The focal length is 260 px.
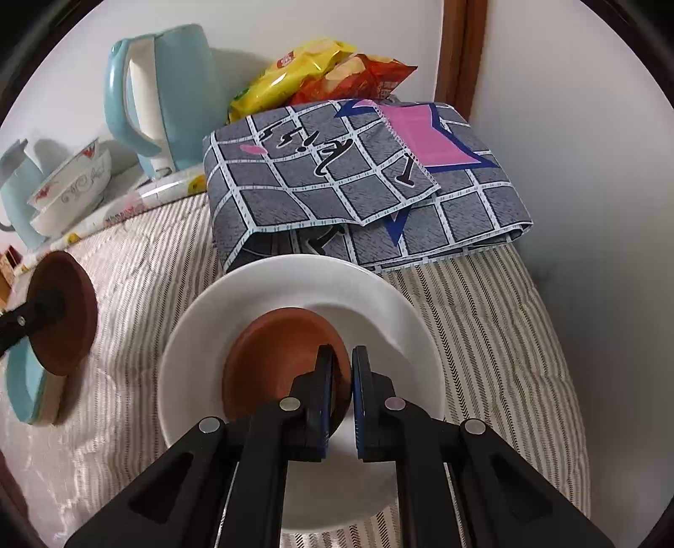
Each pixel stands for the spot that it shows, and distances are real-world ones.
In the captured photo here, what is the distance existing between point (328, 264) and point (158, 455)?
172 millimetres

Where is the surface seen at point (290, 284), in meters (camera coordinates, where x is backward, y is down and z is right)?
(-0.128, -0.001, -0.026)

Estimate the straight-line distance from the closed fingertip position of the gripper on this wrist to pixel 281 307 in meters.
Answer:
0.042

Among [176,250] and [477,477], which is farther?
[176,250]

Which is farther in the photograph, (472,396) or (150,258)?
(150,258)

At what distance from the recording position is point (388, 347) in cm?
11.7

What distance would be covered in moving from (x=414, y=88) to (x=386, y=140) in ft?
0.968

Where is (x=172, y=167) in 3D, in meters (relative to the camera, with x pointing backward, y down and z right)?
(-0.237, -0.144, -0.204)

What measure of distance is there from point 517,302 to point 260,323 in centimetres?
18.9

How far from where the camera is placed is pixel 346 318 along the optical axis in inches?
5.08

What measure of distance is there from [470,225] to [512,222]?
0.116 ft

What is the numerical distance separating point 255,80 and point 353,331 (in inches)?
14.02

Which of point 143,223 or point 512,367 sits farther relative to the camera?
point 143,223

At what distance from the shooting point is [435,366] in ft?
0.310

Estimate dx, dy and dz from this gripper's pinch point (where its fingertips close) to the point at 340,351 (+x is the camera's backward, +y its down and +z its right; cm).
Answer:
(2.0, -0.9, -0.2)

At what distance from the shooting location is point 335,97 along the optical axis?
0.204 meters

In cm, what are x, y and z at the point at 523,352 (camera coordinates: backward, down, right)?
(-15.4, 4.8, 13.4)

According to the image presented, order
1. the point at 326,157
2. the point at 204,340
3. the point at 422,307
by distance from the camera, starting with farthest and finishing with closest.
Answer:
the point at 326,157, the point at 422,307, the point at 204,340

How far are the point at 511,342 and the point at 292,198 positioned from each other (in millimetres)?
187

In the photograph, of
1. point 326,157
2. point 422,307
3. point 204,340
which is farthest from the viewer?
point 326,157

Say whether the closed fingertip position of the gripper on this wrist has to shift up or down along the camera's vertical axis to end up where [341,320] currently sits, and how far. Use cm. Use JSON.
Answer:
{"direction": "up", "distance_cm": 2.0}

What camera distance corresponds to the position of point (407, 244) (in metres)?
0.191

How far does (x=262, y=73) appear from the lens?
26.1cm

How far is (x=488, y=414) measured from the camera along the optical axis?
13.3 cm

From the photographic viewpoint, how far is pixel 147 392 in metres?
0.138

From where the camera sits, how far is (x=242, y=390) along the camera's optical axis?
0.117 metres

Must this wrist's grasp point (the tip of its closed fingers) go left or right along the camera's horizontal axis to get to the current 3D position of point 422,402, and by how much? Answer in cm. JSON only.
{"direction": "right", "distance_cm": 3.1}
